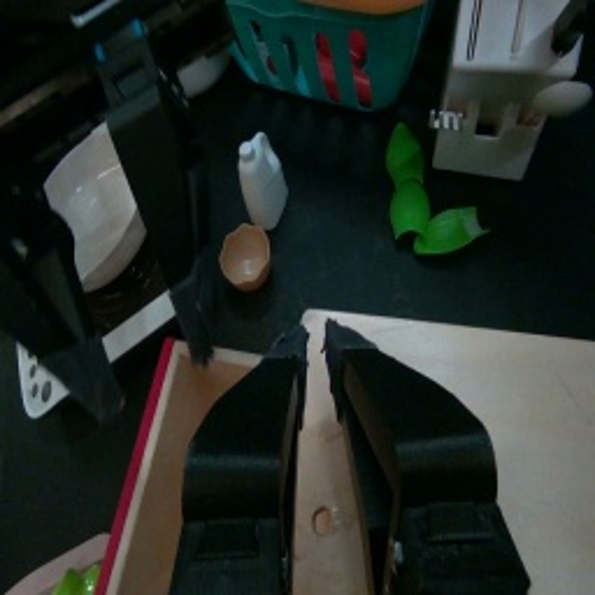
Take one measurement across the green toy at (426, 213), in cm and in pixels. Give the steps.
Actual size ~ 8.6 cm
Edges: (386, 164), (457, 250)
Apparent size = sqrt((457 - 386)**2 + (250 - 164)**2) = 112 px
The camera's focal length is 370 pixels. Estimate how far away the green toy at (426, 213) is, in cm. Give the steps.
Distance from the camera = focal length * actual size / apparent size = 370 * 8.6 / 112 = 28.4 cm
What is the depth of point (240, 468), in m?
0.071
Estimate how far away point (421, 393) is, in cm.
8.6
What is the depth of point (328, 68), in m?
0.311
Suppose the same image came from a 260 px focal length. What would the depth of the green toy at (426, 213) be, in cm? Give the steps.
Distance from the camera = focal length * actual size / apparent size = 260 * 8.6 / 112 = 20.0 cm
